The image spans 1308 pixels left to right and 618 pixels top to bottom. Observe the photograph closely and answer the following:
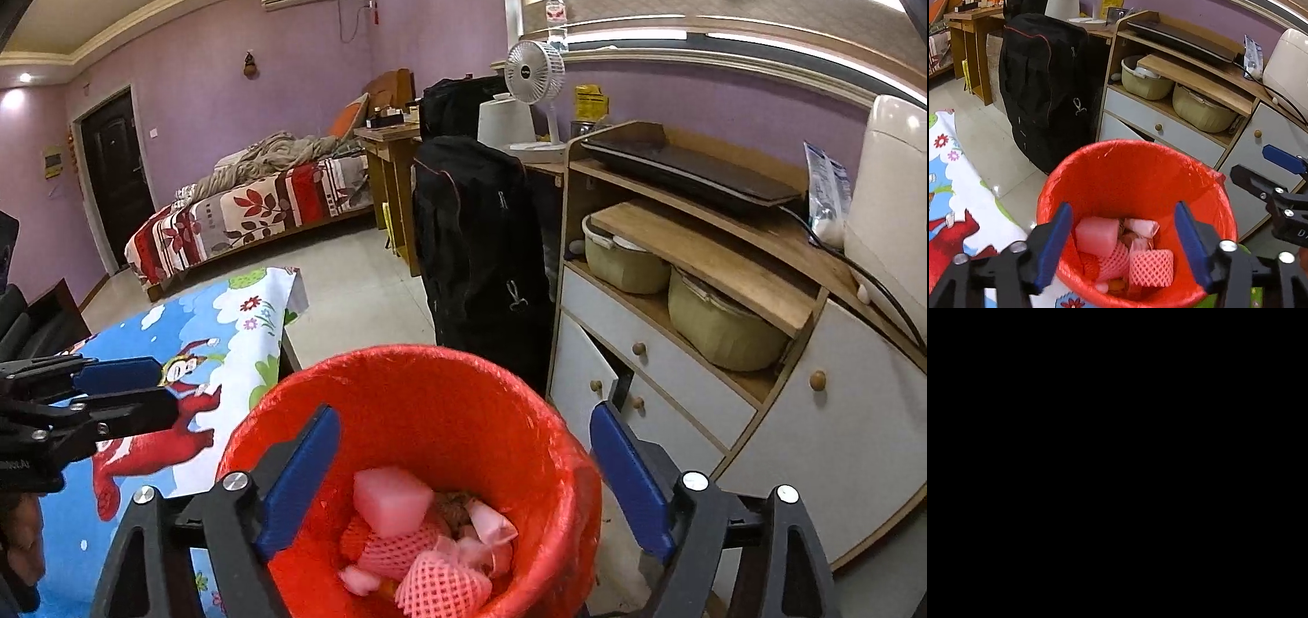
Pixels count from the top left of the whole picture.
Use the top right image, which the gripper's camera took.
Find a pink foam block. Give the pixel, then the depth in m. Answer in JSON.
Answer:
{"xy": [1097, 233], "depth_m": 0.340}

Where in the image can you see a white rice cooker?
(1306, 75)

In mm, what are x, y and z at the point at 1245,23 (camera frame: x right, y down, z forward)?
(484, -504, 590)

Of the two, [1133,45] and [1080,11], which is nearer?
[1133,45]

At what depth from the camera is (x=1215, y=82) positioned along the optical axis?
0.552 m

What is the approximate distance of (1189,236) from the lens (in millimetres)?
90

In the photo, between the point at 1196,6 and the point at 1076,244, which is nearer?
the point at 1076,244

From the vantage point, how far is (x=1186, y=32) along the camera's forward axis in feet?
2.192

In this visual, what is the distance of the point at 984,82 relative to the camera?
1228 mm

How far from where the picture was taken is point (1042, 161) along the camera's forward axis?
0.962m

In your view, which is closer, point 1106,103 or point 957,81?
point 1106,103

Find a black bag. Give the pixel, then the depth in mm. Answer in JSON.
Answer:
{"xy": [1042, 82], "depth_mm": 688}

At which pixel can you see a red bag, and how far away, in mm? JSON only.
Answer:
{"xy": [1135, 175], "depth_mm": 370}

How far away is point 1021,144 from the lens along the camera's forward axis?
3.358 feet

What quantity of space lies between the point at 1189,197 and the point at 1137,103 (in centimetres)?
46.0

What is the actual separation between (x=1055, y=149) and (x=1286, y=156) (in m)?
0.842

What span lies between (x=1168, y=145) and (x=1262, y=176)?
1.974 feet

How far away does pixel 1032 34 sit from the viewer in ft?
1.952

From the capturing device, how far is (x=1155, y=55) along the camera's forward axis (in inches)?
24.52

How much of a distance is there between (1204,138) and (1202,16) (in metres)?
0.512

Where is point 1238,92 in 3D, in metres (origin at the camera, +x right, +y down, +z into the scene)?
(0.353, -0.180, 0.534)
